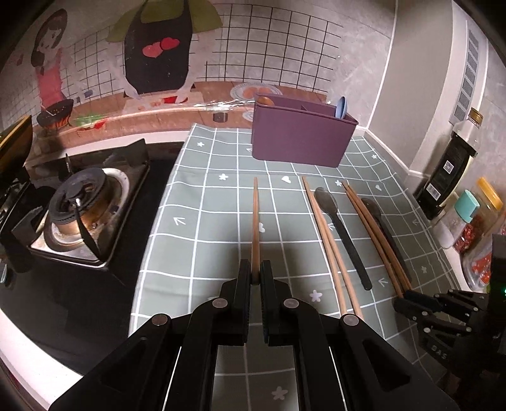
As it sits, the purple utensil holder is 10.3 centimetres tall.
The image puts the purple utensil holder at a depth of 30.1 centimetres.
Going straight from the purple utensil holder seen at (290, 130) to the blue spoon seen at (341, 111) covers 12.7 centimetres.
